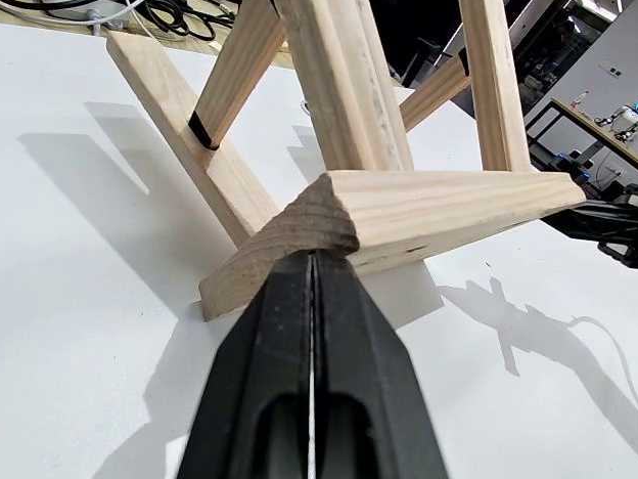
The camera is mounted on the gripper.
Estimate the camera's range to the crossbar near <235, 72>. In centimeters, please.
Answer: 17.9
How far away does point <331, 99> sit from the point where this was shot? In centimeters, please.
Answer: 12.3
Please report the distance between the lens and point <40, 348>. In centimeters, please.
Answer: 14.7
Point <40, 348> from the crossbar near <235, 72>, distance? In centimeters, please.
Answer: 17.5
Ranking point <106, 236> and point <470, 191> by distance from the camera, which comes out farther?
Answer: point <106, 236>
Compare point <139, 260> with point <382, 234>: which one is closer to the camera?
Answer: point <382, 234>
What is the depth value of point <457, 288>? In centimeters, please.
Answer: 34.0
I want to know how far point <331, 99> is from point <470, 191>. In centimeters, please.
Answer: 6.9
